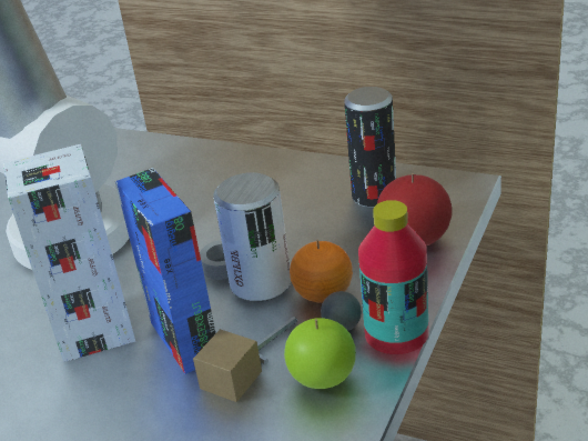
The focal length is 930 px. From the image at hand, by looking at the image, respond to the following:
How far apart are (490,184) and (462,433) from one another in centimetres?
87.9

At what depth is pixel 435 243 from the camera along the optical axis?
3.337ft

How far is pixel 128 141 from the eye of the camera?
1284 mm

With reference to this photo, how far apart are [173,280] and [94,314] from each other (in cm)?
12.0

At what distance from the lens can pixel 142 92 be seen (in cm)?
167.1

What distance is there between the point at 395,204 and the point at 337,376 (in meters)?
0.160

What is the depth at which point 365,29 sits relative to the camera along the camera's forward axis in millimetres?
1423

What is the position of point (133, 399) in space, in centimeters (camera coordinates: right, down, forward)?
(-15.1, 16.8, 86.6)

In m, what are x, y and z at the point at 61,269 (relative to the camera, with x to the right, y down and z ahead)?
(-0.217, 0.046, 0.862)

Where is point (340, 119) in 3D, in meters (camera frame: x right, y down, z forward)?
(0.076, -0.166, 1.534)

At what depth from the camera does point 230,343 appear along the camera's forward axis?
2.813 feet

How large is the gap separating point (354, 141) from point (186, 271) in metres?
0.298

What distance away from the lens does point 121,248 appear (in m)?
1.073

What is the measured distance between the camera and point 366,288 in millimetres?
853

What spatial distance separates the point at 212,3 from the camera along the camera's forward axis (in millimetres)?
1506

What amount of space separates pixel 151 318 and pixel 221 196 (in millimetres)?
146

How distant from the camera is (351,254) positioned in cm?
101.7

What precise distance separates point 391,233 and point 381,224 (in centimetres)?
1.2
